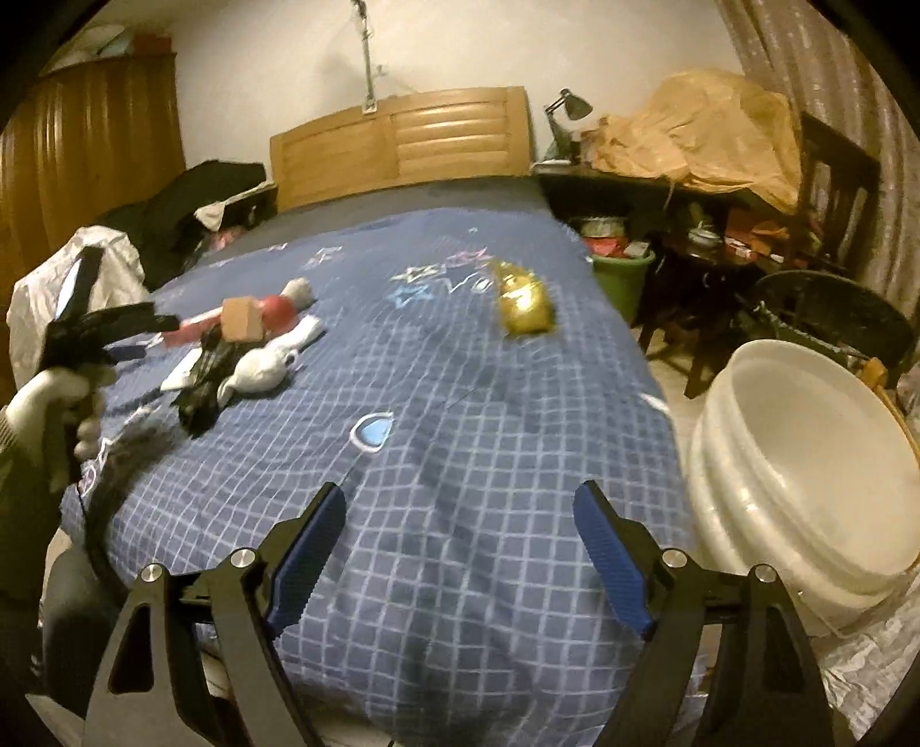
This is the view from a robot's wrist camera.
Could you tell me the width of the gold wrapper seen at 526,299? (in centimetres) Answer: 4.7 centimetres.
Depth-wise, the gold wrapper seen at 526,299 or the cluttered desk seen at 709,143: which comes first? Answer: The gold wrapper.
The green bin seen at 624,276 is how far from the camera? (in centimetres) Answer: 108.7 centimetres.
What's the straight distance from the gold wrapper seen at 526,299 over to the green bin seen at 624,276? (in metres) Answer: 0.985 metres.
